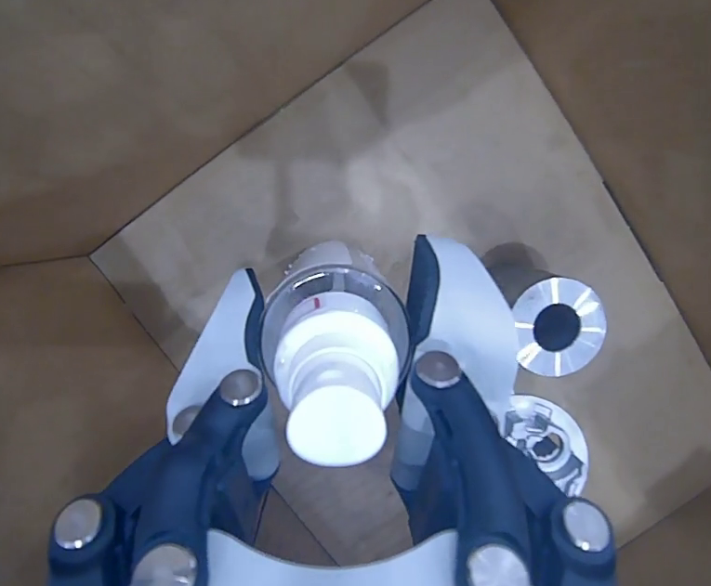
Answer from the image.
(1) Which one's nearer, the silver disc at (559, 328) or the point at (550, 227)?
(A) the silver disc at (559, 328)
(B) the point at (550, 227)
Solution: A
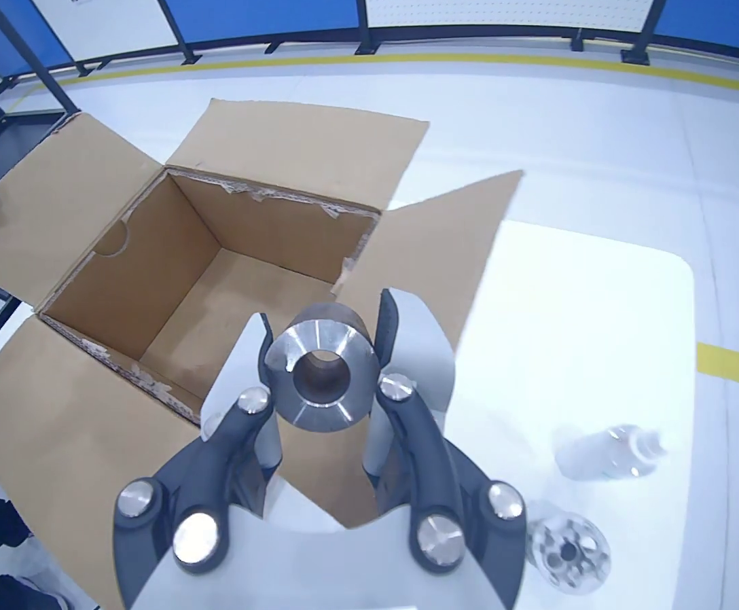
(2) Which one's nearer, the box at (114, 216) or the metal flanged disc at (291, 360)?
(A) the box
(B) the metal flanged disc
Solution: B
